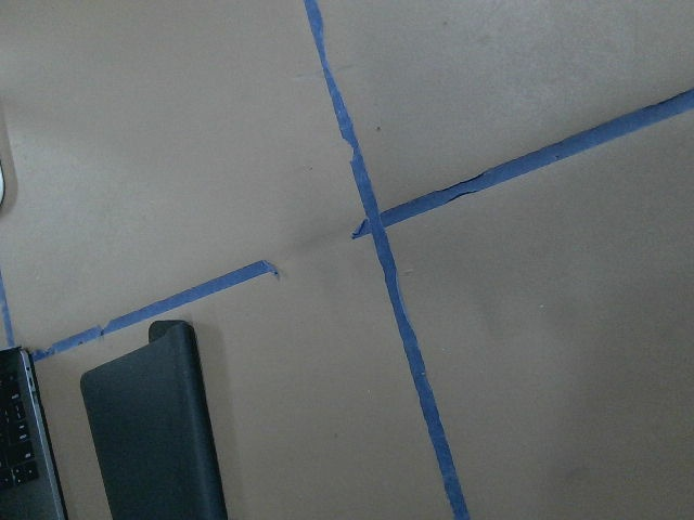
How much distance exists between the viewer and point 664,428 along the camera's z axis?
0.256 meters

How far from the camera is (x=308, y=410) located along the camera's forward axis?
34.4 cm

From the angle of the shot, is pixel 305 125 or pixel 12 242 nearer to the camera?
pixel 305 125

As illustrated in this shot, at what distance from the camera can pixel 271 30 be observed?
36.2 cm

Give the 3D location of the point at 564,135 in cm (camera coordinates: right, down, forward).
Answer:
(12.0, -6.8, 27.9)

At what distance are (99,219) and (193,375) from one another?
0.168 meters

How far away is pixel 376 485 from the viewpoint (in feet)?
1.056

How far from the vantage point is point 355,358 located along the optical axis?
1.082 feet

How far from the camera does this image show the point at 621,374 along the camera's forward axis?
0.265 meters

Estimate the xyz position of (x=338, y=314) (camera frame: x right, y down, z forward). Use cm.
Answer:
(-0.6, 3.8, 33.5)

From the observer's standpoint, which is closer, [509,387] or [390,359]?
[509,387]

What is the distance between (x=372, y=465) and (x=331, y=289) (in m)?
0.117

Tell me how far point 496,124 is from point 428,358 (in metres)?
0.146

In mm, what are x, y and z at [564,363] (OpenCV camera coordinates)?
(119, 58, 277)

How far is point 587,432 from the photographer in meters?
0.271

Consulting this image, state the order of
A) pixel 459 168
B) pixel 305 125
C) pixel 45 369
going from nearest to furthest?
pixel 459 168, pixel 305 125, pixel 45 369

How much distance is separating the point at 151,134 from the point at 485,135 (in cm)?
26.9

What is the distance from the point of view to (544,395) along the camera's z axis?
28.1cm

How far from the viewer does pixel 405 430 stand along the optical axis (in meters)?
0.315

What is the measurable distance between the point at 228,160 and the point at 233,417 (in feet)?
0.627

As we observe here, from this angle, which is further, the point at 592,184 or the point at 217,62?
the point at 217,62

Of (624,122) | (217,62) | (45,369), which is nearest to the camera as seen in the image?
(624,122)

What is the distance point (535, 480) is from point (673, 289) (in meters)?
0.128
